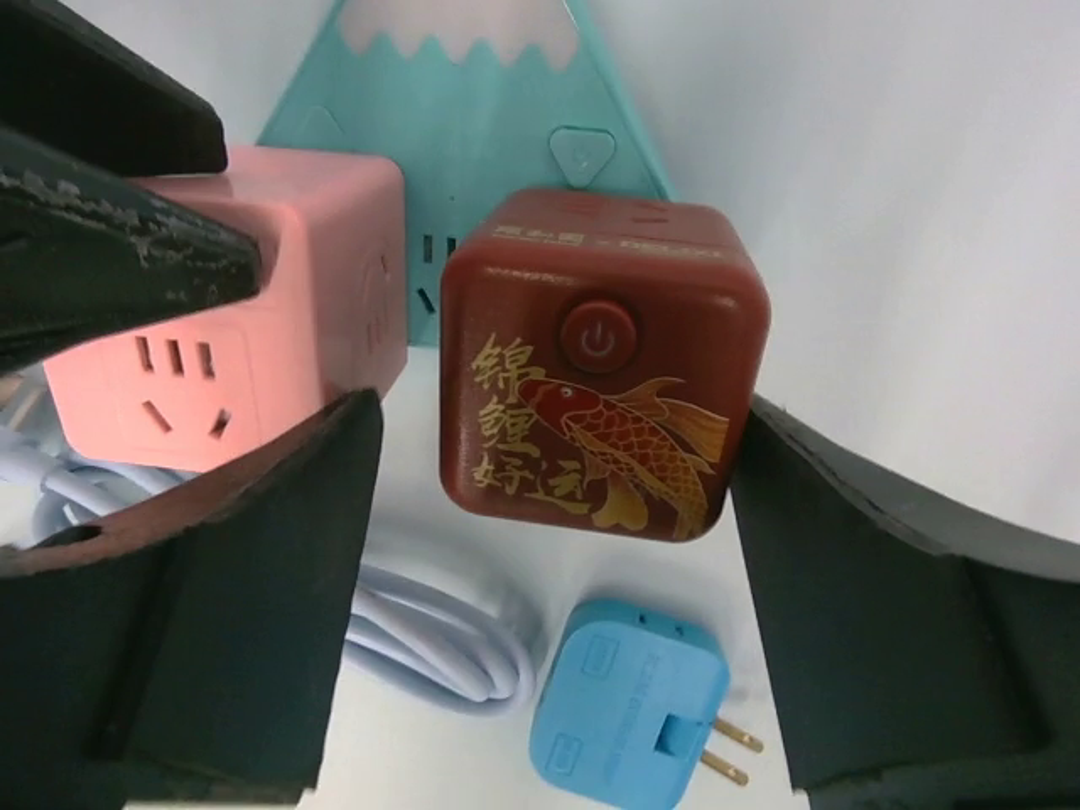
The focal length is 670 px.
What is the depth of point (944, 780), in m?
0.07
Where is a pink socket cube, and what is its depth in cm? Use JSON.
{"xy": [189, 392], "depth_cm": 13.1}
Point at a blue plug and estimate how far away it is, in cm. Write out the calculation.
Pixel: (638, 679)
Endpoints: (549, 679), (708, 735)
Span in pixels = sqrt((708 - 549)**2 + (735 - 679)**2) = 169 px
True span ~ 5.2 cm
Distance from the camera = focal length * true span / span in pixels = 670 * 5.2 / 169 = 20.6 cm
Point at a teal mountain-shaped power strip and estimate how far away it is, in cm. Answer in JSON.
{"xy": [493, 100], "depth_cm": 16.8}
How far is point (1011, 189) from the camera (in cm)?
17.9
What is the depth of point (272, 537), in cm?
9.4
